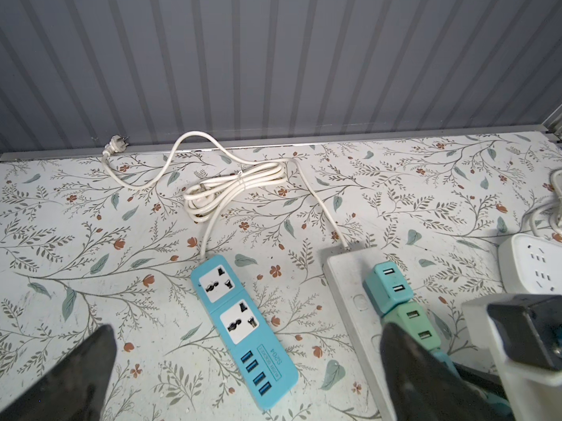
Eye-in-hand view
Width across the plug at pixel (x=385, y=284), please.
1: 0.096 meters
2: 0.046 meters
2
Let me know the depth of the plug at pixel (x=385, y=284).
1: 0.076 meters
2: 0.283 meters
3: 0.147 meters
2
